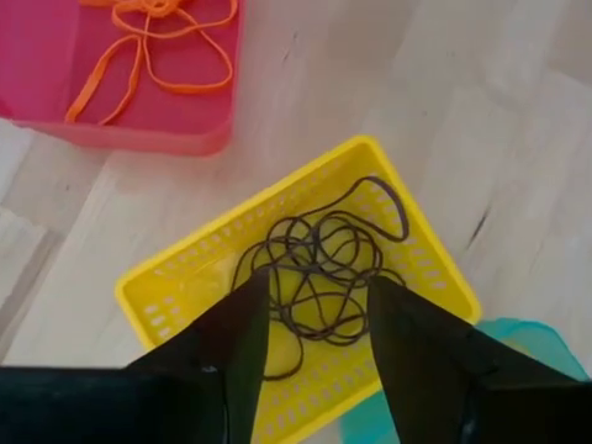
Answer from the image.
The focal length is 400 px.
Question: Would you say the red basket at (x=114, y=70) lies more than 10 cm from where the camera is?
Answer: Yes.

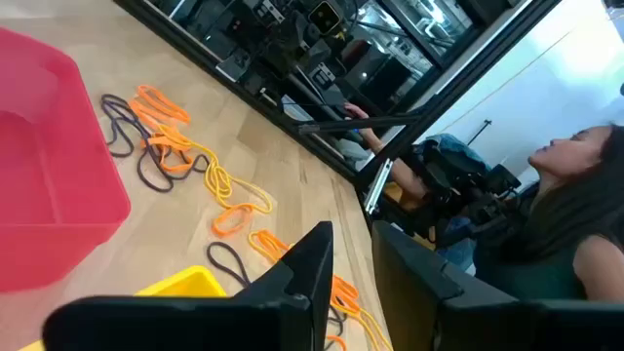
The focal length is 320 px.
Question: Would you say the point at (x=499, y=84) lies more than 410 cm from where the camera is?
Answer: No.

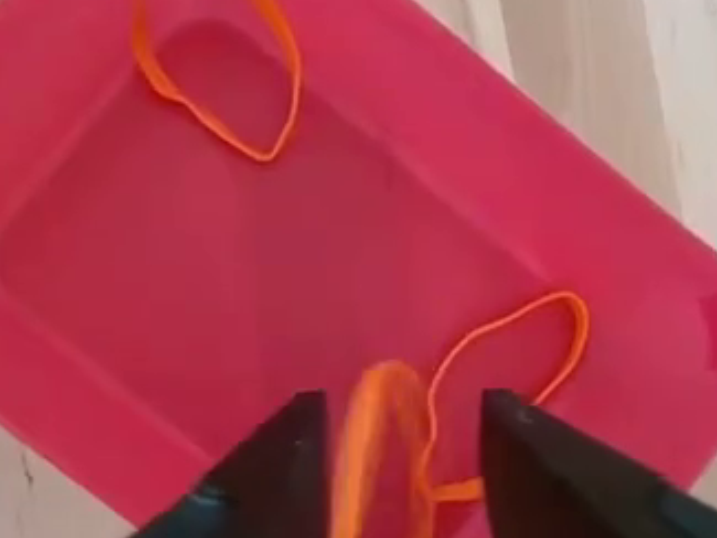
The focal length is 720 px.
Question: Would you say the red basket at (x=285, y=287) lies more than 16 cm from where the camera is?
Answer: Yes.

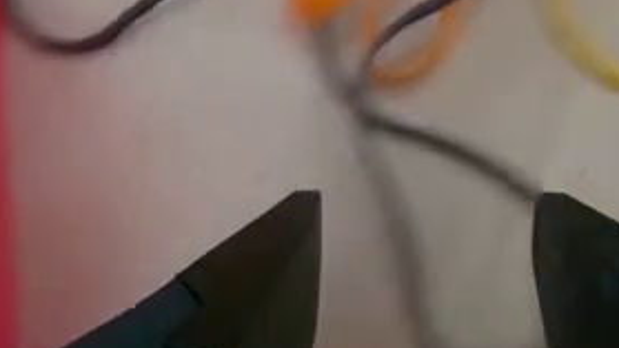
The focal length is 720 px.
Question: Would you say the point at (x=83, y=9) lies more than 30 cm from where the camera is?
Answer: No.

